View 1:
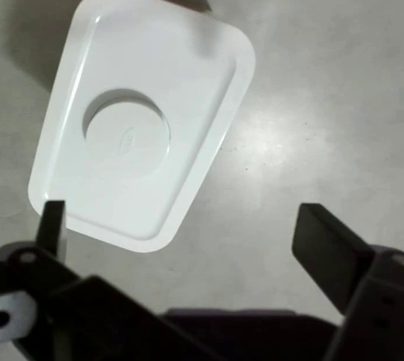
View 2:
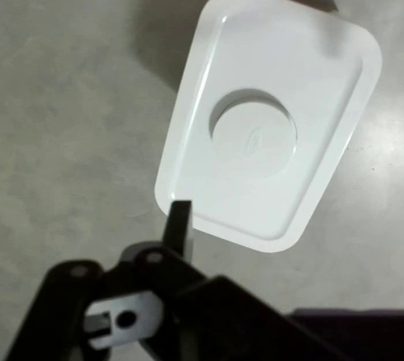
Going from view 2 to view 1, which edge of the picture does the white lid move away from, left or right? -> right
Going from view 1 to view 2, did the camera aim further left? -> yes
